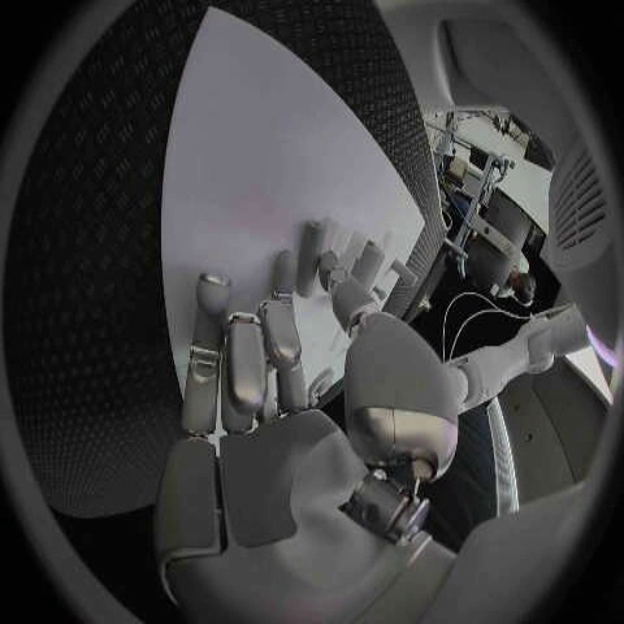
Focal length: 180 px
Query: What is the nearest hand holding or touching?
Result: Its fingers are over a pale, smooth panel, but it's not clear whether they are gripping it.
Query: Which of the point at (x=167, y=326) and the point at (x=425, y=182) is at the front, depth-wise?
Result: the point at (x=167, y=326)
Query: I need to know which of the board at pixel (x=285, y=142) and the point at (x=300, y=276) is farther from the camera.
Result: the point at (x=300, y=276)
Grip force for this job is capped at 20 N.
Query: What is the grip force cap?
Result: 20 N
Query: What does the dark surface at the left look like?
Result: It is a black surface with a fine repeating textured pattern.
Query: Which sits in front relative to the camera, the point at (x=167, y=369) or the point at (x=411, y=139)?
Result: the point at (x=167, y=369)
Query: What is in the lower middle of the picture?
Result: A grey robotic hand
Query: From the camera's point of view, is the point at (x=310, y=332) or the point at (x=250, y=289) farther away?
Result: the point at (x=310, y=332)
